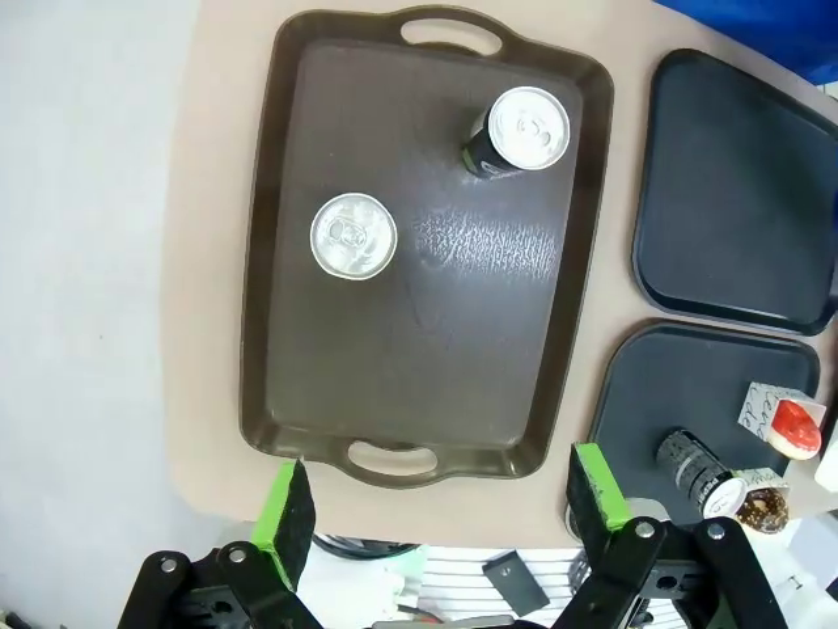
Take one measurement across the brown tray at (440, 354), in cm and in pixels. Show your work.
True span: about 28.5 cm
Edge pixels: (251, 226), (587, 268)
Apparent span = sqrt((587 - 251)^2 + (268 - 226)^2) = 339 px
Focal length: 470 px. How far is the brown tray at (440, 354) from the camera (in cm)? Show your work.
Depth = focal length * true span / apparent span = 470 * 28.5 / 339 = 39.5 cm
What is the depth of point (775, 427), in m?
0.401
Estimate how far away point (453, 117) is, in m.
0.371
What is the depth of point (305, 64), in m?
0.353
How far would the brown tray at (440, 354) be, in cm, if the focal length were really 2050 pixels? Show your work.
Depth = focal length * true span / apparent span = 2050 * 28.5 / 339 = 172.3 cm
